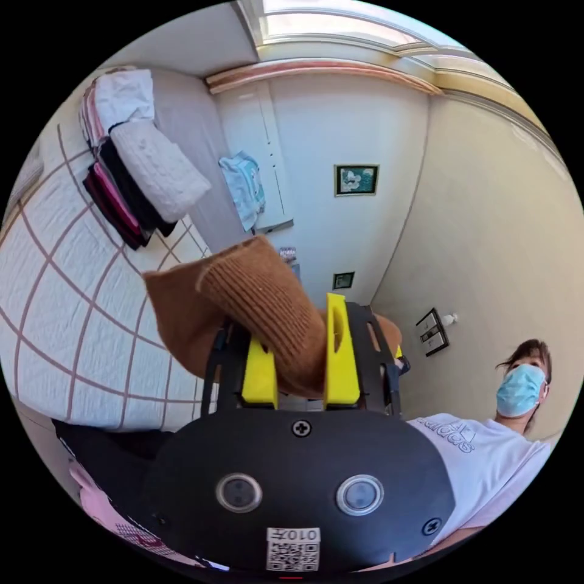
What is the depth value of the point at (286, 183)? 198.5 cm
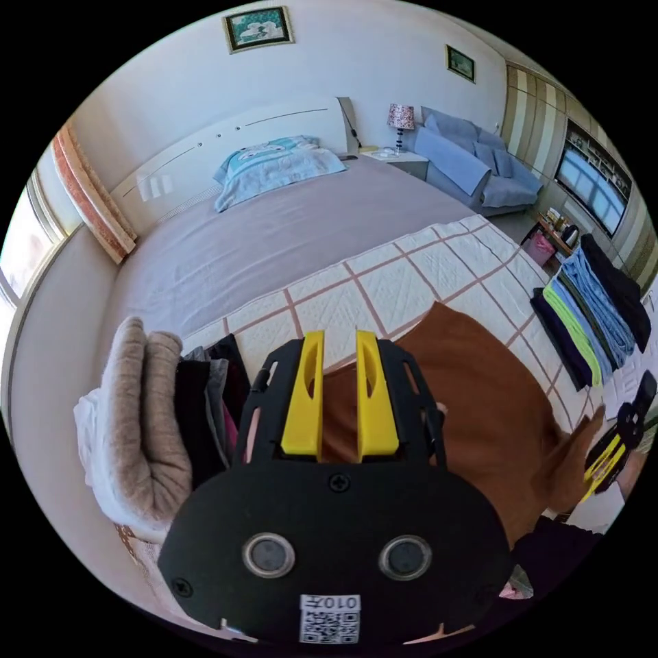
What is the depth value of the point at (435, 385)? 35.4 cm
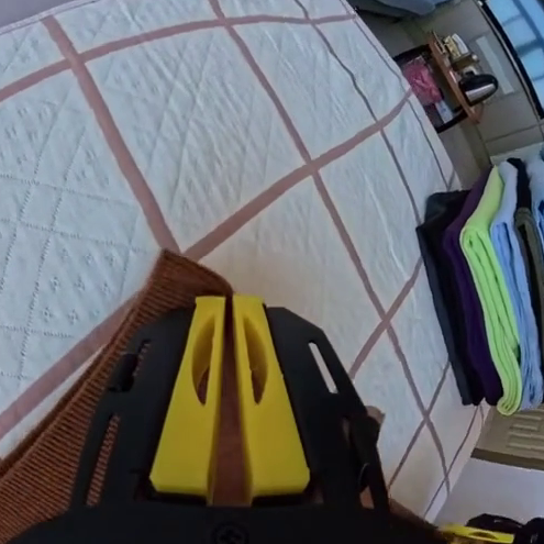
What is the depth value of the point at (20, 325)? 14.8 cm
